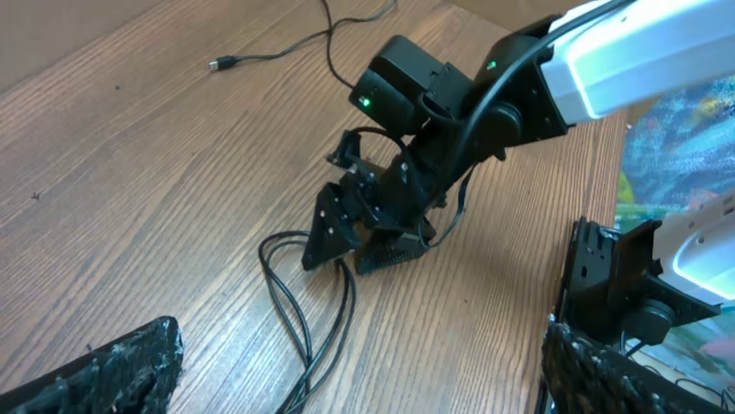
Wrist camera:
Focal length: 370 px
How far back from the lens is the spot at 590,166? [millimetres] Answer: 608
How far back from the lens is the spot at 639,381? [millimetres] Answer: 65
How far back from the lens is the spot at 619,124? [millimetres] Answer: 679
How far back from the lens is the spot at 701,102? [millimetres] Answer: 728
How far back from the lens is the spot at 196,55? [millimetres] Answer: 569
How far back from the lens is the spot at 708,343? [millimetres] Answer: 1037
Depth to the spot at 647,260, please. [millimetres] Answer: 319
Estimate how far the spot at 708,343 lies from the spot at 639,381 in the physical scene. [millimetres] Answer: 1374
